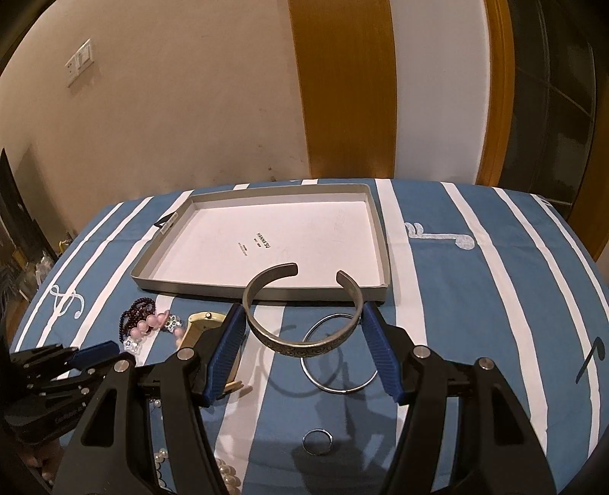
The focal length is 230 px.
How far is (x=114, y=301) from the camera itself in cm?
24.1

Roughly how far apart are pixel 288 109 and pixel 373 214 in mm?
255

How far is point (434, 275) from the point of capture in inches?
8.96

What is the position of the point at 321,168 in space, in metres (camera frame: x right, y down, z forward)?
(0.032, -0.151, 0.433)

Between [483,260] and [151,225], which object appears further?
[151,225]

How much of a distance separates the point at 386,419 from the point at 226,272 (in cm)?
22.4

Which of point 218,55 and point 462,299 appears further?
point 218,55

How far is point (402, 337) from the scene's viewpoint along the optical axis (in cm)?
8.2

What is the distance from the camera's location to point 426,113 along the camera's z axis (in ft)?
1.086

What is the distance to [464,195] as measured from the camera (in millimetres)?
345

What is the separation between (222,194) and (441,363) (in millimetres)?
377

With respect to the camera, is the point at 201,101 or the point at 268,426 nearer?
the point at 268,426

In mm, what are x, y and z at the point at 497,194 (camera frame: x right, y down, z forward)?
(387, -107, 343)

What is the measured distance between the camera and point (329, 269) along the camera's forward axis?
0.253 meters

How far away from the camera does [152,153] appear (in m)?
0.454

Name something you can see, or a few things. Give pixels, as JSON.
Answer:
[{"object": "small ring", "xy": [318, 442]}, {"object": "grey tray", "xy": [263, 293]}, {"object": "silver cuff bracelet", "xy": [300, 346]}]

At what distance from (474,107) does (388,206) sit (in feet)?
0.927

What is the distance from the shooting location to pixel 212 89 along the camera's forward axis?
351 mm
